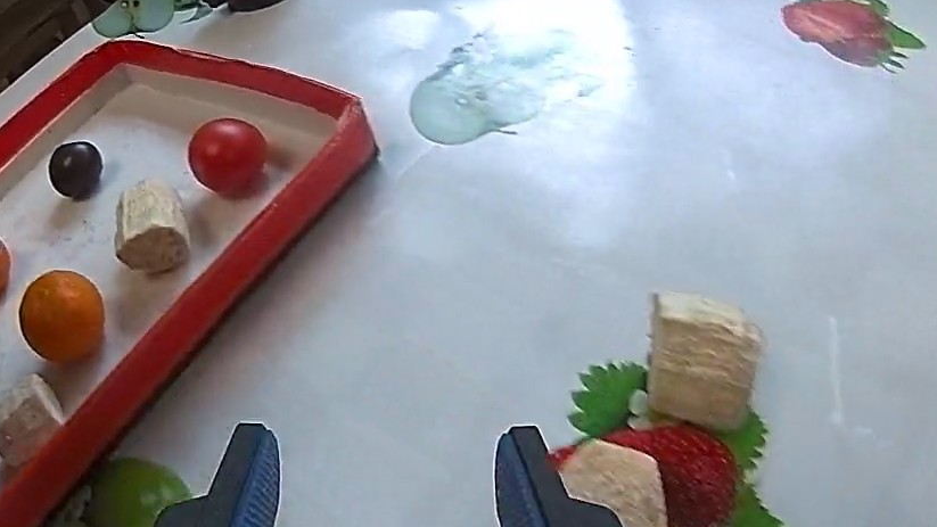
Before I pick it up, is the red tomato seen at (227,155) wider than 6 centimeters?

no

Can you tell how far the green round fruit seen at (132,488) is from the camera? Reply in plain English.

Maybe 21.4 centimeters.

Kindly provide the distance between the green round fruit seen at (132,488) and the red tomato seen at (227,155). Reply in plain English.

I get 13.5 centimeters.

